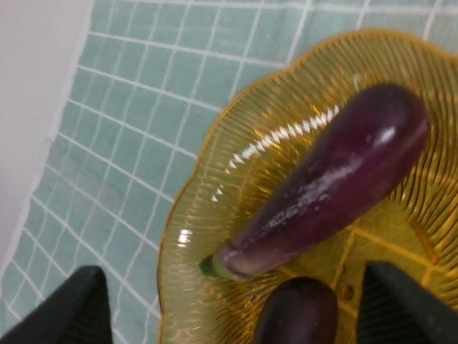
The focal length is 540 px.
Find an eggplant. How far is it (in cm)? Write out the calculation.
Position in the image: (358, 161)
Edge pixels: (294, 170), (351, 222)
Size in the image = sqrt((351 - 294)^2 + (222 - 170)^2) = 77 px
Physical size: about 3.8 cm
Distance = focal length * physical size / size in the image = 540 * 3.8 / 77 = 26.6 cm
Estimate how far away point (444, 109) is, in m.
0.248
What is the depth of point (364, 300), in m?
0.113
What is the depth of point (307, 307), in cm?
28.0
